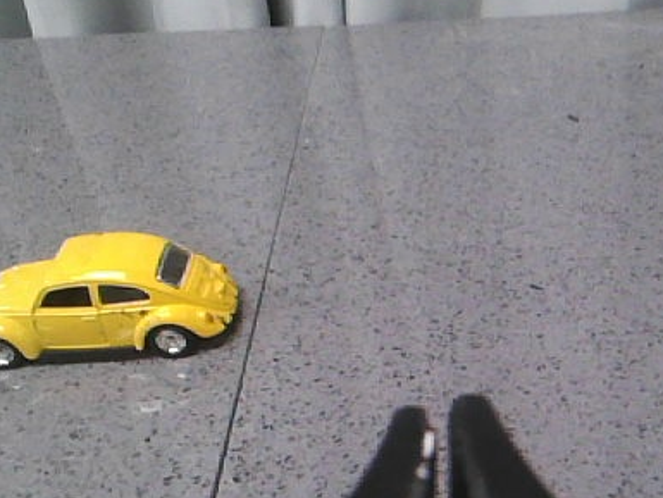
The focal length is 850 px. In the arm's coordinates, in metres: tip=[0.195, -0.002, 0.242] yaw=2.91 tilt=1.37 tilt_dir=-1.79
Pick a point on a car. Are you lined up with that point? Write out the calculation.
Car: at (123, 288)
Spot straight below the gripper: below the picture
Gap right in the picture ~ -0.135 m
Gap up in the picture ~ 0.189 m
Picture right, in the arm's axes = (cos(yaw), sin(yaw)) = (cos(2.91), sin(2.91)) = (-0.973, 0.230)
Picture up, in the arm's axes = (-sin(yaw), cos(yaw)) = (-0.230, -0.973)
Move = gap right * picture right + gap up * picture up = -0.135 * (-0.973, 0.230) + 0.189 * (-0.230, -0.973) = (0.088, -0.215) m
Target = tip + move = (0.195, -0.002) + (0.088, -0.215) = (0.283, -0.217) m
Distance to move = sqrt(0.088**2 + (-0.215)**2) = 0.232 m
Lined up (within 0.02 m)? 0.232 >= 0.02, so no
